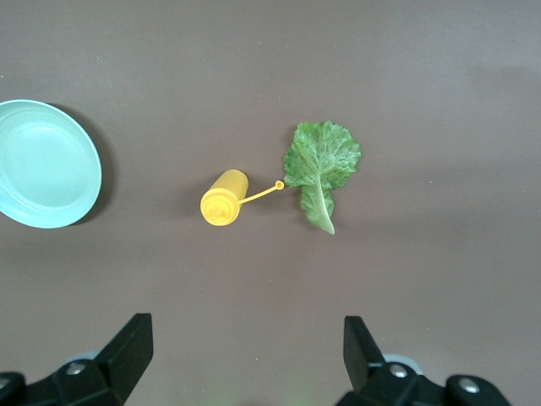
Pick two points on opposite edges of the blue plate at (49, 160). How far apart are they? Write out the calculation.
True span ≈ 19.2 cm
Edge pixels: (50, 106), (50, 227)
Span in pixels = 227 − 106 = 121 px
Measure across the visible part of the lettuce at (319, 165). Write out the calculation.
True span ≈ 13.8 cm
Edge pixels: (304, 209), (334, 124)
Span in pixels = √((334 − 304)² + (209 − 124)²) = 90 px
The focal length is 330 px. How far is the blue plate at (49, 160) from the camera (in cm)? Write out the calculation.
Distance = focal length × true span ÷ span in pixels = 330 × 19.2 ÷ 121 = 52.4 cm
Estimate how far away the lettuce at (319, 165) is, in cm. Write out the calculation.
Distance = focal length × true span ÷ span in pixels = 330 × 13.8 ÷ 90 = 50.6 cm
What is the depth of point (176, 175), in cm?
52.5
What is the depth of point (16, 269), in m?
0.57
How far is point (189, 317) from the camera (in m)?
0.60
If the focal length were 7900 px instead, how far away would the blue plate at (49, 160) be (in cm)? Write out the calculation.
Distance = focal length × true span ÷ span in pixels = 7900 × 19.2 ÷ 121 = 1253.6 cm
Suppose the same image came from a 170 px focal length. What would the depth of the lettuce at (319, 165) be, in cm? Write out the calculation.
Distance = focal length × true span ÷ span in pixels = 170 × 13.8 ÷ 90 = 26.1 cm
